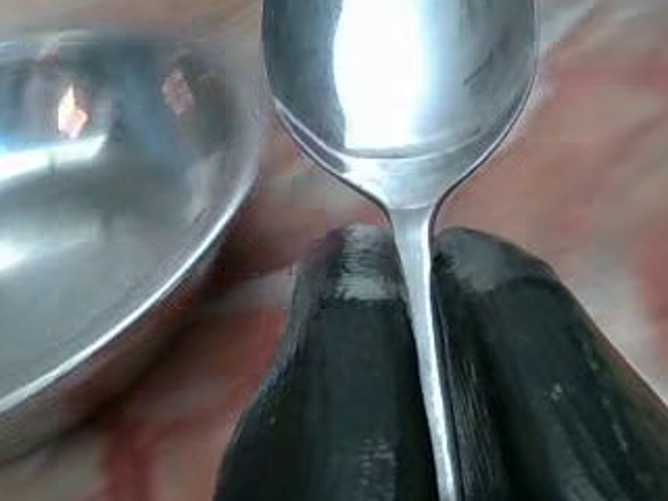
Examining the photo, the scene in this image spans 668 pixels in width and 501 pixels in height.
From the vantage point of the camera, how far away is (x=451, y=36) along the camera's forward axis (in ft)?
0.388

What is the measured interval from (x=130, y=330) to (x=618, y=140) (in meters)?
0.159

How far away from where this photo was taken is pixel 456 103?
0.117 m

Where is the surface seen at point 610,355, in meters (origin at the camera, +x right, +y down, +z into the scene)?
(0.024, 0.009, 0.072)

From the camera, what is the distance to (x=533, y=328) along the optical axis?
0.073 m

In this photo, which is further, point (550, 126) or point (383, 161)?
point (550, 126)

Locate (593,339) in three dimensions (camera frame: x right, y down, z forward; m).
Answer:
(0.023, 0.008, 0.074)

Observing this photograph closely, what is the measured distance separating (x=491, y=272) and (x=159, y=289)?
99 mm

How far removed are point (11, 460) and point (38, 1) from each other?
1.103 ft

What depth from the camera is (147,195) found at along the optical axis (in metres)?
0.251

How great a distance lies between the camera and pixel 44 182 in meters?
0.266

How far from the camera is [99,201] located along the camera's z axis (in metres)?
0.257

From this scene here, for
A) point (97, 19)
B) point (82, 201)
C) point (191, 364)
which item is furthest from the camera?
point (97, 19)

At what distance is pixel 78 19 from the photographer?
1.377 feet

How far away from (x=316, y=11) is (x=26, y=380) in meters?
0.087

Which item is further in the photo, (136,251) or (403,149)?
(136,251)

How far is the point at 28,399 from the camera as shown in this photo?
0.156 metres

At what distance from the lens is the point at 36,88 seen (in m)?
0.267

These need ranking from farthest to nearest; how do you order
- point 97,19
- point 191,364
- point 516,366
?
point 97,19, point 191,364, point 516,366

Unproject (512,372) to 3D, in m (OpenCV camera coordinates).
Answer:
(0.015, 0.010, 0.070)

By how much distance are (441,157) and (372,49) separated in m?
0.019

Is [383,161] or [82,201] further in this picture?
[82,201]
